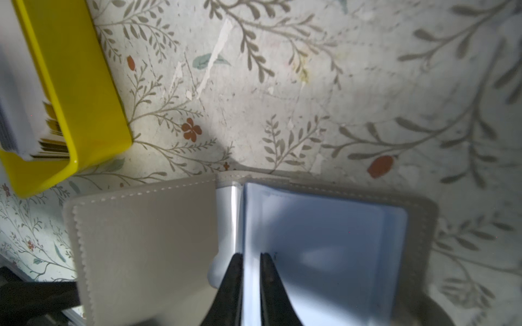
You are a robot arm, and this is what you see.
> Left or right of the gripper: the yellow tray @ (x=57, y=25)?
left
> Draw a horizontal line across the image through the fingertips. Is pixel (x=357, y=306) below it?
yes
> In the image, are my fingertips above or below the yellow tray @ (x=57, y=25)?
below
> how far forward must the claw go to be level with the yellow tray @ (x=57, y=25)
2.6 inches
